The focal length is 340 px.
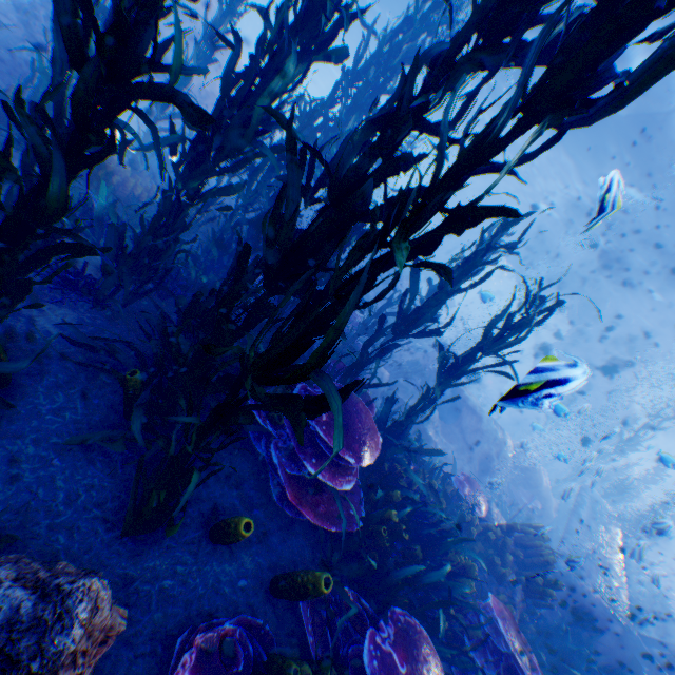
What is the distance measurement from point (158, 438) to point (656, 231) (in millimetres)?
22002

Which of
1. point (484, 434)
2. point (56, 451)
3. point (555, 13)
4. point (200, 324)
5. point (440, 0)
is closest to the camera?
point (555, 13)

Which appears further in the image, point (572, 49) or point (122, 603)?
point (122, 603)

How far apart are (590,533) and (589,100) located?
15.2 metres

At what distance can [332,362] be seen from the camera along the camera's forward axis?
5402mm

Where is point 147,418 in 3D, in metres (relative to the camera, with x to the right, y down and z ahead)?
(-1.65, 0.70, 2.93)

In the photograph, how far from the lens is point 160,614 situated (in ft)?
8.61

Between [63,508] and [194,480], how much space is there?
4.34 ft

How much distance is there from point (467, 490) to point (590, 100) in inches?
285

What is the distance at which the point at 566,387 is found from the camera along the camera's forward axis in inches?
55.2

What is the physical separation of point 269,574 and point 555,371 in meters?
3.16

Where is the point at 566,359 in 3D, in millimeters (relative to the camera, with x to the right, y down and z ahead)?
(18766, 1769, 27609)

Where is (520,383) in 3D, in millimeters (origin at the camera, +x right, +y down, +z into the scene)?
(865, 217, 1596)

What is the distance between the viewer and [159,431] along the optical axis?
328 cm

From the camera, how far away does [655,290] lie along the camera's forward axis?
20.2 m

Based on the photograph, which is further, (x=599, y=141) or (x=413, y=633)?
(x=599, y=141)

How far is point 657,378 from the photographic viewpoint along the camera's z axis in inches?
1277

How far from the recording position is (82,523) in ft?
8.73

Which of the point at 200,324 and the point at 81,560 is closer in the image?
the point at 81,560

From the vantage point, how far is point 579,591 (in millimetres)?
8352

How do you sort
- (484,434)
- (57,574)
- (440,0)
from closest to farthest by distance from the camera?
(57,574), (440,0), (484,434)

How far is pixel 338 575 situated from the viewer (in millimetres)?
3719

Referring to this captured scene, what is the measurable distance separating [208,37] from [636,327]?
3214cm
